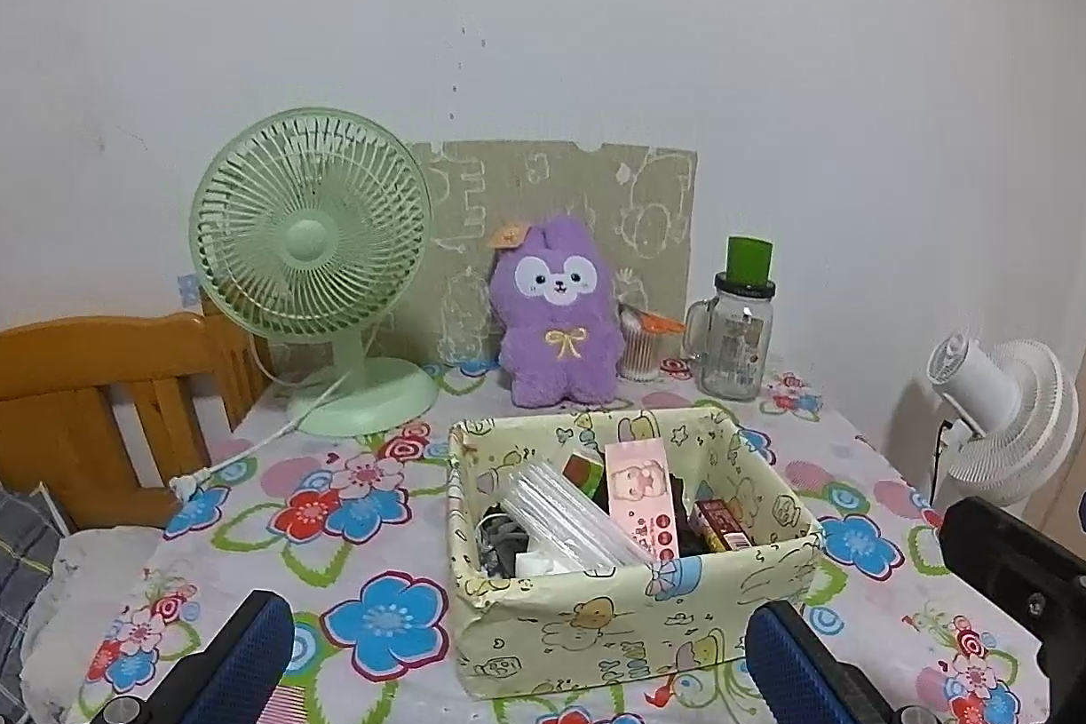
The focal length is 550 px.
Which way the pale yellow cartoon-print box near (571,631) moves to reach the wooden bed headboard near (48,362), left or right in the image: left.
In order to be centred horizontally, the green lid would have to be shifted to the left.
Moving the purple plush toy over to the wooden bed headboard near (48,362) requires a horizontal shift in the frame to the left.
